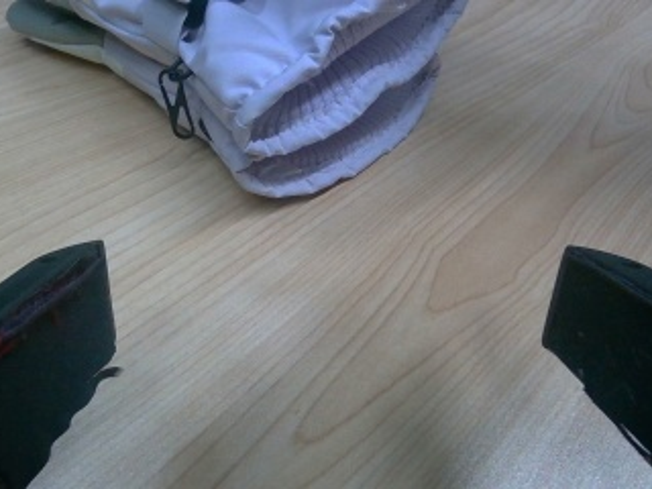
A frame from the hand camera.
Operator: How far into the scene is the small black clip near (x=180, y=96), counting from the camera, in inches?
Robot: 7.0
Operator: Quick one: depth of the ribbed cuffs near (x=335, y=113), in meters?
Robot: 0.164
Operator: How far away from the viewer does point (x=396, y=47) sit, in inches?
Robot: 6.9
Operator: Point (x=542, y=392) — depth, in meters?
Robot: 0.131
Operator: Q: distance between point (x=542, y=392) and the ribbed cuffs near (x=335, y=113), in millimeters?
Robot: 113
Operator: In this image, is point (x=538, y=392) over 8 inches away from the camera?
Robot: No.
